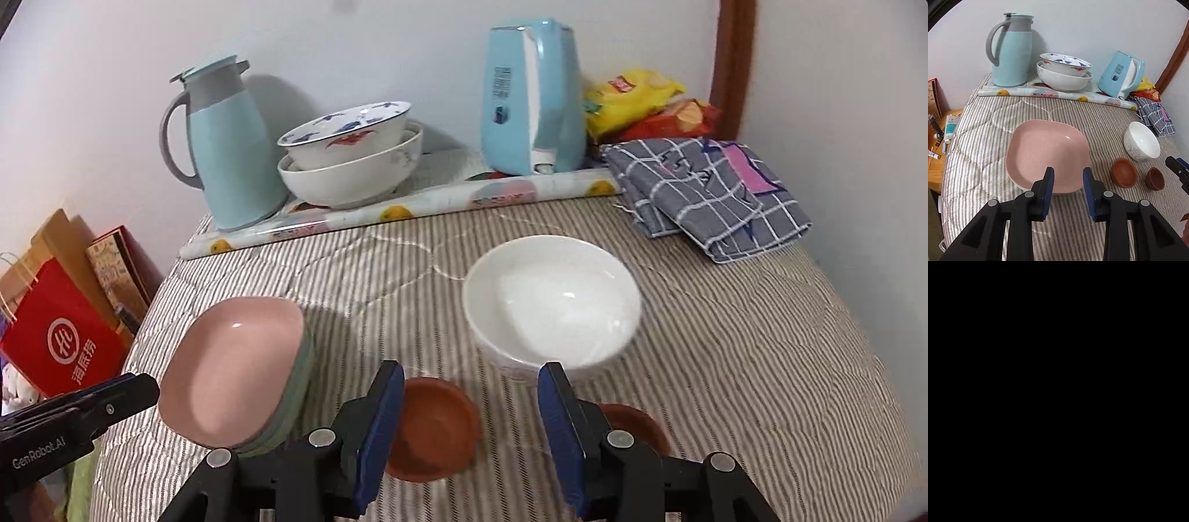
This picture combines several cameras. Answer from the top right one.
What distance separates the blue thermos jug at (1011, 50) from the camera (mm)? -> 278 mm
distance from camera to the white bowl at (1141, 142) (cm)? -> 31.0 cm
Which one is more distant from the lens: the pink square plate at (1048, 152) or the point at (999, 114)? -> the point at (999, 114)
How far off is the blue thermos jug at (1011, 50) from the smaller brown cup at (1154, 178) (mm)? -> 539 mm
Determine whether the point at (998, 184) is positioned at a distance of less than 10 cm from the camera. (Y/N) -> N
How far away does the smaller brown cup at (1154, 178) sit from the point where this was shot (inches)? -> 9.6 in
